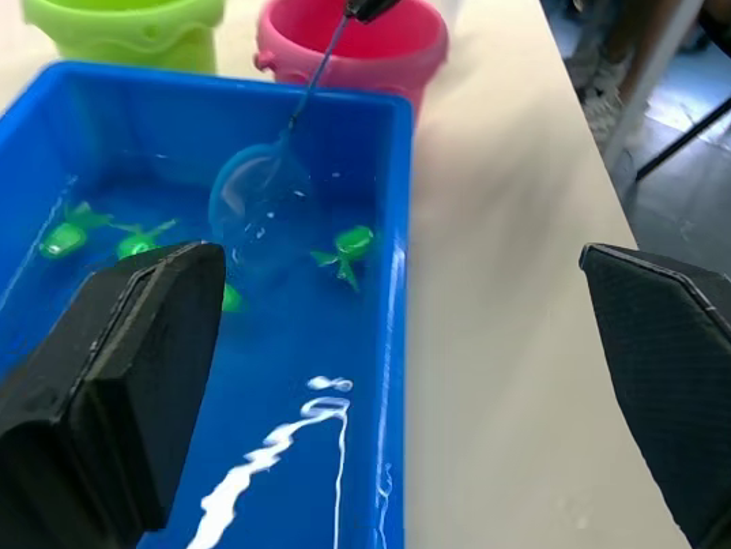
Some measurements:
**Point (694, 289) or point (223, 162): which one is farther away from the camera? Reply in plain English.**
Farther: point (223, 162)

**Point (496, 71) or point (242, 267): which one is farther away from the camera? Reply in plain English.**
Farther: point (496, 71)

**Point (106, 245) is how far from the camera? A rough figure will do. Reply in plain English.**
I'd estimate 11 inches.

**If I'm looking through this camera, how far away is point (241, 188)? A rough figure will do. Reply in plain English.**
The depth is 11 inches.

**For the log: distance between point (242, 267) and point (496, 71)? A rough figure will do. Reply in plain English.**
The distance is about 12 inches.

